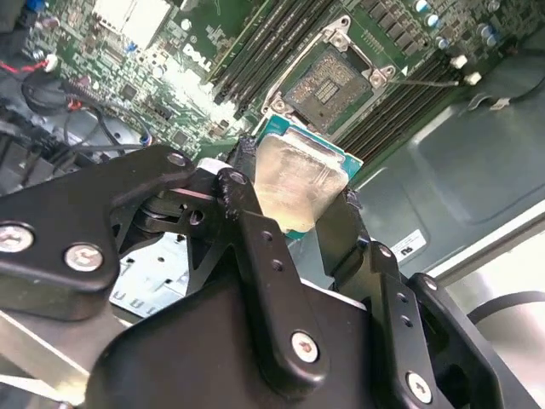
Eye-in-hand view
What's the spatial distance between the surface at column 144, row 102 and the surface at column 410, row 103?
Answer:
0.236 meters
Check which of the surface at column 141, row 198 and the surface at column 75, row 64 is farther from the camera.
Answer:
the surface at column 75, row 64
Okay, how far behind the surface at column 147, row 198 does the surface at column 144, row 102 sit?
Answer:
0.204 meters
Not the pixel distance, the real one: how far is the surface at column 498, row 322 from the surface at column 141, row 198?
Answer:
0.375 meters
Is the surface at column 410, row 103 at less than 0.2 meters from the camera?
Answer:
no
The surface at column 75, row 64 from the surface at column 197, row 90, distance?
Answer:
0.104 meters
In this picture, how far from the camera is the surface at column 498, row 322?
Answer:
0.331 meters
